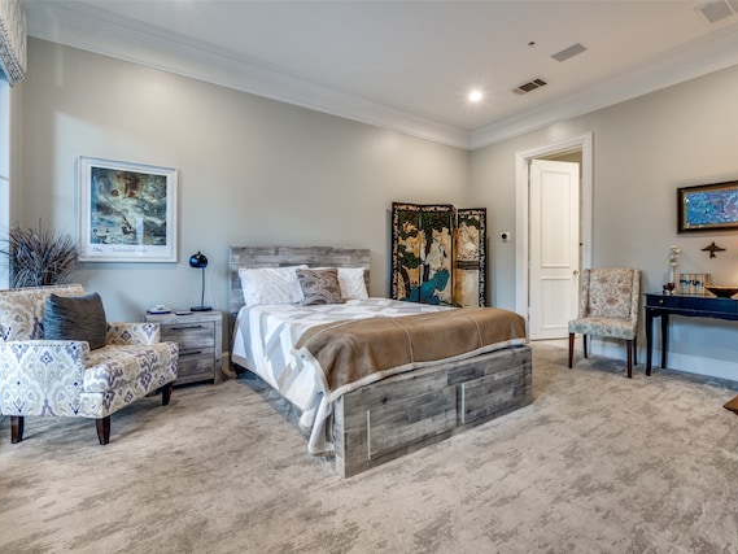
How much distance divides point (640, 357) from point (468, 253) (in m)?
2.41

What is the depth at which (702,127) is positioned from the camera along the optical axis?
3.56 m

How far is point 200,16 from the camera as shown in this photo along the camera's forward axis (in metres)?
3.23

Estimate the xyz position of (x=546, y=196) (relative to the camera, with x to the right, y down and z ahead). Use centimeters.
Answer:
(254, -115, 531)

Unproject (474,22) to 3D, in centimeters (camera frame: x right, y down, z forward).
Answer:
(89, -215, 318)

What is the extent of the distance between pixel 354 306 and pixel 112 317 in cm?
212

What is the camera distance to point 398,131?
516 centimetres

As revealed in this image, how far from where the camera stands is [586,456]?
2100 mm

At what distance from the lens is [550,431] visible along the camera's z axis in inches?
95.1

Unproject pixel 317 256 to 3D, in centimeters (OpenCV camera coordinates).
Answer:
(-59, -24, 439)

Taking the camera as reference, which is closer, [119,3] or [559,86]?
[119,3]

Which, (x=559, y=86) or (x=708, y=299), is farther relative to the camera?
(x=559, y=86)

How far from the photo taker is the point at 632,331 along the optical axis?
353 centimetres

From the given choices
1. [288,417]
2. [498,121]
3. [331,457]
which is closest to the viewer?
[331,457]

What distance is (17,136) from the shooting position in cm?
298

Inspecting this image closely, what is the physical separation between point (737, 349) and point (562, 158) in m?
3.83

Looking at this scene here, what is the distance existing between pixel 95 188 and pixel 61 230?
16.9 inches

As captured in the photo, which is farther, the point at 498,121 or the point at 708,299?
the point at 498,121

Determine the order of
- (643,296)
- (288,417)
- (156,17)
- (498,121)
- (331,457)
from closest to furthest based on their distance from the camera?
(331,457)
(288,417)
(156,17)
(643,296)
(498,121)

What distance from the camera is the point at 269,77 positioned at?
409 cm

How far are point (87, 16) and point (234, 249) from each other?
7.20 ft

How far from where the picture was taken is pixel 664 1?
2.88 metres

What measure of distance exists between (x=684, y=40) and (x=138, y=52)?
4.98 meters
